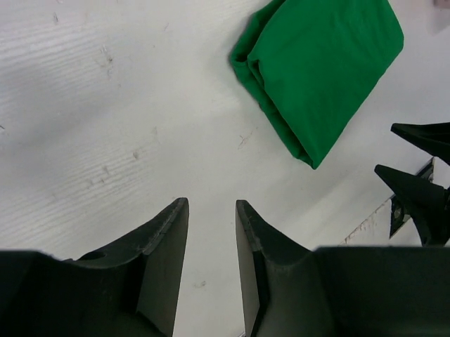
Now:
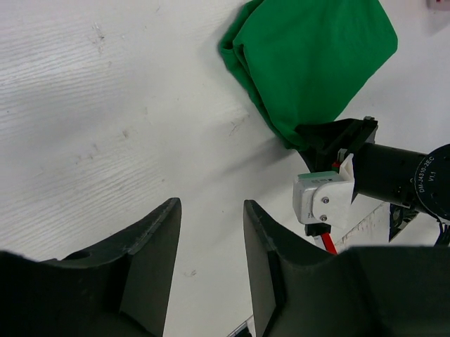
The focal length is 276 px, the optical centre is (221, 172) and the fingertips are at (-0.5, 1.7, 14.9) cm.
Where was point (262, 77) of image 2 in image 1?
[275, 90]
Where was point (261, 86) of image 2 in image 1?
[275, 97]
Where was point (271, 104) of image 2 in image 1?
[287, 114]
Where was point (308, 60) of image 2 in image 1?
[321, 67]
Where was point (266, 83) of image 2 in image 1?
[278, 96]
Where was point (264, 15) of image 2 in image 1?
[277, 27]
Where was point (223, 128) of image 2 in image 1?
[232, 142]
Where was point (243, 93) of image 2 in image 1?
[254, 104]
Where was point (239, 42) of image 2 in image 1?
[254, 57]
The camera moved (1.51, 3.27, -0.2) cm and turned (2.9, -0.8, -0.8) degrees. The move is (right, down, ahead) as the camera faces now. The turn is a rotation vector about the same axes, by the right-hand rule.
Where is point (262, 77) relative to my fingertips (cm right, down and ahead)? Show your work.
Same point in image 1: (275, 90)
Lens distortion: small
Without the rotation = (275, 90) rotated by (-2.9, 0.8, 0.8) degrees = (279, 106)
Shift in y = 106 - 77 = 29 px
Pixels from centre = 106 - 172 = -66 px
Depth = (focal length * move down - pixels from centre * move ahead) / shift = (276 * 3.27 - (-66) * (-0.2)) / 29 = (902.52 - 13.2) / 29 = 889.32 / 29 = 30.7 cm
Right of the camera = (x - centre x) * depth / focal length = (262 - 221) * 30.7 / 276 = 4.6 cm
Down from the camera = (y - centre y) * depth / focal length = (77 - 172) * 30.7 / 276 = -10.6 cm
From the fingertips = (right, down, depth) - fingertips = (4.6, -10.6, 30.7) - (-0.5, 1.7, 14.9) = (5.1, -12.3, 15.8) cm
Between the fingers? no
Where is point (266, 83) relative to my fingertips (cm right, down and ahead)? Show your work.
Same point in image 1: (278, 96)
Lens distortion: small
Without the rotation = (278, 96) rotated by (-2.9, 0.8, 0.8) degrees = (282, 111)
Shift in y = 111 - 83 = 28 px
Pixels from centre = 111 - 172 = -61 px
Depth = (focal length * move down - pixels from centre * move ahead) / shift = (276 * 3.27 - (-61) * (-0.2)) / 28 = (902.52 - 12.2) / 28 = 890.32 / 28 = 31.8 cm
Right of the camera = (x - centre x) * depth / focal length = (266 - 221) * 31.8 / 276 = 5.2 cm
Down from the camera = (y - centre y) * depth / focal length = (83 - 172) * 31.8 / 276 = -10.3 cm
From the fingertips = (right, down, depth) - fingertips = (5.2, -10.3, 31.8) - (-0.5, 1.7, 14.9) = (5.7, -12.0, 16.9) cm
Between the fingers? no
